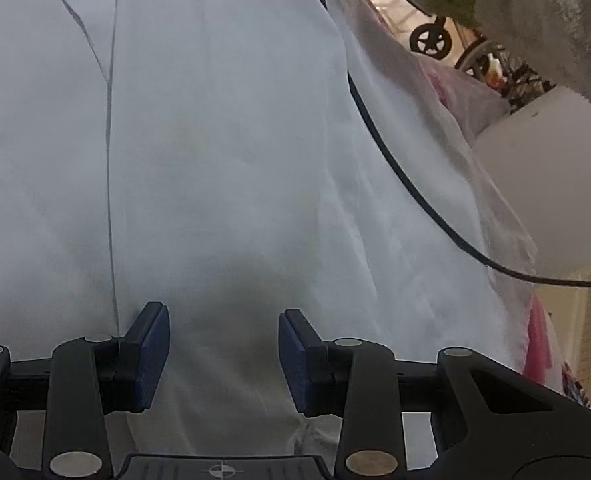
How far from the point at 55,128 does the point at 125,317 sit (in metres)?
0.07

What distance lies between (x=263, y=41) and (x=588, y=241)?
3.451ft

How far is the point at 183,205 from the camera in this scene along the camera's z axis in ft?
0.55

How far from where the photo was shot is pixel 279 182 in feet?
0.65

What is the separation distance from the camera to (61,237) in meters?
0.13

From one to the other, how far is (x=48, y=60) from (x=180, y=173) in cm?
6.3

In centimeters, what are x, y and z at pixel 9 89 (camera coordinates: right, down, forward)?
(-9.1, -4.8, 13.3)

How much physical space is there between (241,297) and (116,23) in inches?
4.60

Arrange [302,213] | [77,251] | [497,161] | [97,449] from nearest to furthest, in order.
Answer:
1. [97,449]
2. [77,251]
3. [302,213]
4. [497,161]

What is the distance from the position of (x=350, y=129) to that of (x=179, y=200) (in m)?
0.11

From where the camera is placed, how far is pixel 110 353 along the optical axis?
0.329 feet

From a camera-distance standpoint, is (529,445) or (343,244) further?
(343,244)

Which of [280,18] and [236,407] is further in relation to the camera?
[280,18]

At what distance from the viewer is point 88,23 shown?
0.16 meters

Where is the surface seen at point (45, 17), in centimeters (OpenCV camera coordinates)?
(-9.0, -8.2, 15.1)

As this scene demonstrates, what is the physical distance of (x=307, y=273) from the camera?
7.47 inches

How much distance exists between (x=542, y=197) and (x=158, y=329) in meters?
1.16

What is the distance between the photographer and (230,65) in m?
0.21

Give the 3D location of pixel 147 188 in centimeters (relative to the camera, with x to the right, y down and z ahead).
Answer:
(-5.0, -1.7, 16.1)

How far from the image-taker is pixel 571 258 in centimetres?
104.7

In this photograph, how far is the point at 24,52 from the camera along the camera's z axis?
141mm

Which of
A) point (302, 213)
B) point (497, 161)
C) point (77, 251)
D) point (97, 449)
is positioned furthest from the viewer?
point (497, 161)

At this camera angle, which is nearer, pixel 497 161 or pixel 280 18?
pixel 280 18
